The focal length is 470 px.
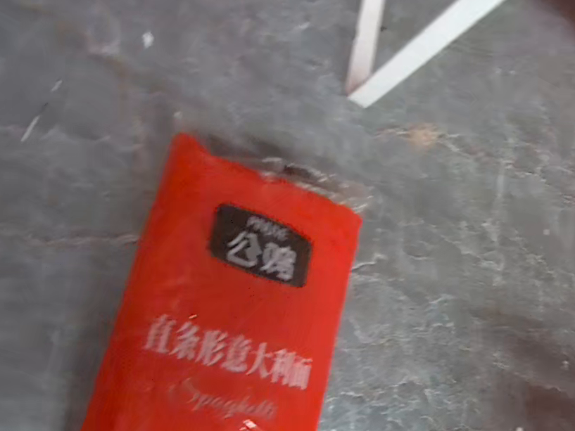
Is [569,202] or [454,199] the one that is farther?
[569,202]

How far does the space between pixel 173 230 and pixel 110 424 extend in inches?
2.52

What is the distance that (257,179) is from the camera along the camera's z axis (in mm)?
188

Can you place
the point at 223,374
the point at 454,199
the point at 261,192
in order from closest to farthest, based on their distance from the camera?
the point at 223,374 → the point at 261,192 → the point at 454,199

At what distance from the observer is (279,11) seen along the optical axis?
0.243 m

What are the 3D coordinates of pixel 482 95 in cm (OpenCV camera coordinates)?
(11.9, -6.6, 29.2)

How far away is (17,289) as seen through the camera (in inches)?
6.71

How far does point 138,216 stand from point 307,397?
9.3 cm

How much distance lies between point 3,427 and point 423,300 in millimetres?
186

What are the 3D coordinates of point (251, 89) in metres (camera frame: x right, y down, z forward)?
(-0.015, -0.051, 0.227)

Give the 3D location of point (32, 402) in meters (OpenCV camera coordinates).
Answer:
(-0.087, 0.060, 0.163)

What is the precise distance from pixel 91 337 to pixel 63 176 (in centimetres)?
5.6

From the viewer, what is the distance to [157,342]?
160 millimetres

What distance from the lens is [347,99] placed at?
9.76 inches

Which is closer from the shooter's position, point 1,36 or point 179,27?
point 1,36

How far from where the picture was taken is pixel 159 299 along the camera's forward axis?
0.165 m

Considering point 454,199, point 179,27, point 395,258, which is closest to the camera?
point 179,27

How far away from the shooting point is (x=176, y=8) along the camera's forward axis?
220 millimetres

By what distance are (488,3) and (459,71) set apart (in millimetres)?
119

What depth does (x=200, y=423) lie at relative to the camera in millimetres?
157

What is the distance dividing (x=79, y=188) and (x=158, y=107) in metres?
0.045

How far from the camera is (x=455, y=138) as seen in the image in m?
0.275

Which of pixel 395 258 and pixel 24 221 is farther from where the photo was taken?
pixel 395 258
